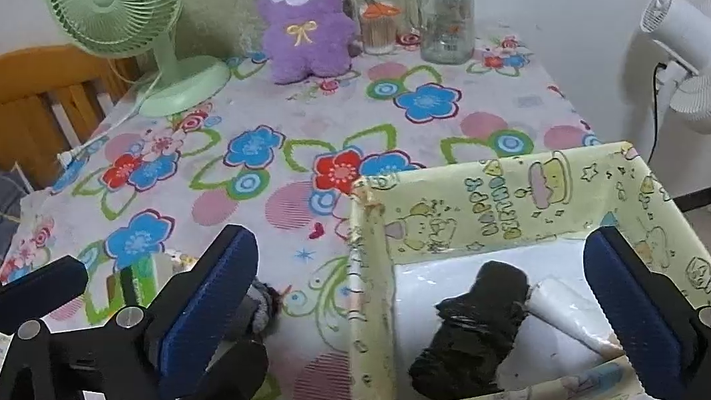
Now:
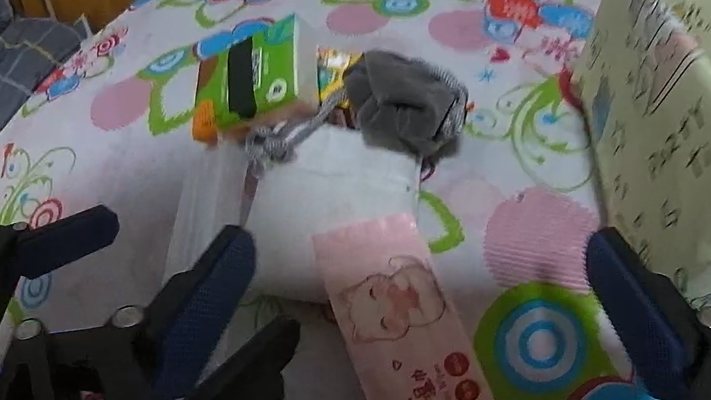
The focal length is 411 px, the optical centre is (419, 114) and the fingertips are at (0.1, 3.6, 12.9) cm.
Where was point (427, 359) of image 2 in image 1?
out of view
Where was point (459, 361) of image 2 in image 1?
out of view
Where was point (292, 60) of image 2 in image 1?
[155, 287]
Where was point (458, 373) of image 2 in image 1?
out of view
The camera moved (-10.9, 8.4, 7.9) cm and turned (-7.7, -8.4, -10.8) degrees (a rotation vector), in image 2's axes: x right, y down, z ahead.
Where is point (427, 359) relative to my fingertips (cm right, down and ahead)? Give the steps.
Match in image 1: out of view, so can't triangulate
Depth ≈ 11.9 cm
Right of the camera ≈ 0.3 cm
Down from the camera ≈ 8.1 cm
From the fingertips = (right, down, depth) - fingertips = (0.3, 8.1, 11.9) - (0.1, 3.6, 12.9) = (0.2, 4.5, -1.0) cm
Would the fingertips close on that exact spot? no
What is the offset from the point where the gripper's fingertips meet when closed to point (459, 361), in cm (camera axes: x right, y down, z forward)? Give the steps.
Match in image 1: out of view, so can't triangulate
Depth ≈ 12.0 cm
Right of the camera ≈ 1.4 cm
Down from the camera ≈ 8.3 cm
From the fingertips = (right, down, depth) - fingertips = (1.4, 8.3, 12.0) - (0.1, 3.6, 12.9) = (1.3, 4.7, -0.9) cm
Would the fingertips close on that exact spot? no
